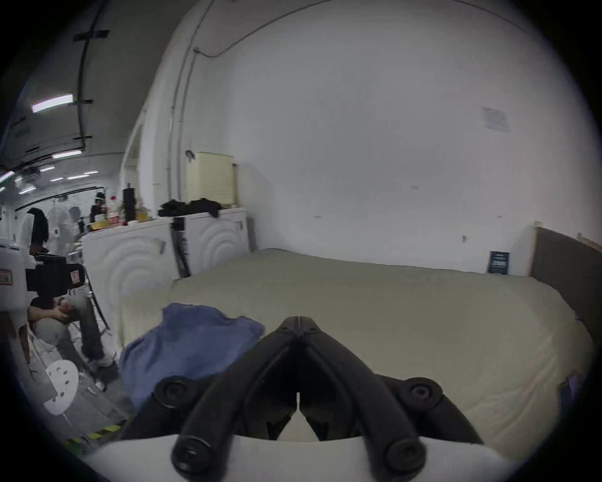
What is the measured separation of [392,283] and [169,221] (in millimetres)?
1242

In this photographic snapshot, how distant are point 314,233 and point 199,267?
0.845 metres

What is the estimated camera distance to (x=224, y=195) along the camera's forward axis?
143.1 cm

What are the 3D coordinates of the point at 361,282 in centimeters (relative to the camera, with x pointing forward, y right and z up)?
(78.4, 28.3, -18.9)

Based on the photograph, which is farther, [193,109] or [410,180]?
[193,109]

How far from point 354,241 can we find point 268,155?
97.7 cm

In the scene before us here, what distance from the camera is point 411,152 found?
0.851 meters

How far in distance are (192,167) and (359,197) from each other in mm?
1338

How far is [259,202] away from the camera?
1.505m

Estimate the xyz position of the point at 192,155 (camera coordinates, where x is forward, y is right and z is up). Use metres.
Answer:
(1.199, -0.910, 0.714)

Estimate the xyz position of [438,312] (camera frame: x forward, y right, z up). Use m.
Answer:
(0.473, 0.484, -0.248)

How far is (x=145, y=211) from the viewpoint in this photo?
862 millimetres

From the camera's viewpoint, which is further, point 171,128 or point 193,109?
point 193,109

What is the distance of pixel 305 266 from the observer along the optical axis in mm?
1032

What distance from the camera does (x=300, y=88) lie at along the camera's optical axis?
1089mm

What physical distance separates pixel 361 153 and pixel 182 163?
181.4 centimetres

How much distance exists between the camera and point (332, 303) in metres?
0.624

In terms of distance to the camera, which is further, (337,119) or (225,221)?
(225,221)

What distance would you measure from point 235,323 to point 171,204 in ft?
3.872

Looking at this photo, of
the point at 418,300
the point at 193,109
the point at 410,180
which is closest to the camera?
the point at 418,300

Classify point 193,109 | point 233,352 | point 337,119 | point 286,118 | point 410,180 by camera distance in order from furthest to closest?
point 193,109, point 286,118, point 337,119, point 410,180, point 233,352

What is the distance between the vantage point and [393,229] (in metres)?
1.002

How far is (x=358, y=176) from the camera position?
3.443 feet
